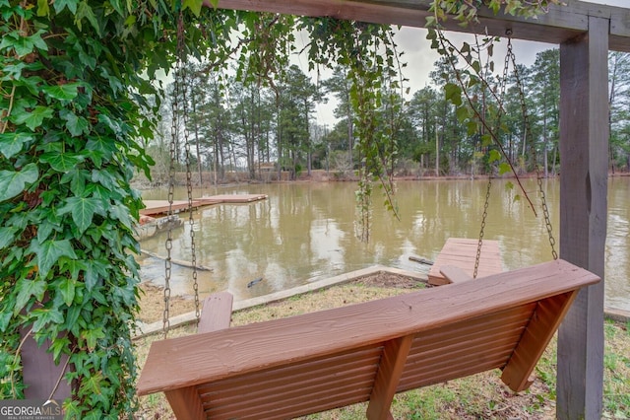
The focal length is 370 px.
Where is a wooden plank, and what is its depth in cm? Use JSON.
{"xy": [346, 327], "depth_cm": 106.1}
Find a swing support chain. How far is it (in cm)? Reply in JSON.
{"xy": [171, 175], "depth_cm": 150.7}
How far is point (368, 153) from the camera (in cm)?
214.0
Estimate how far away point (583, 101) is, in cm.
150.8
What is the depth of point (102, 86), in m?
1.27
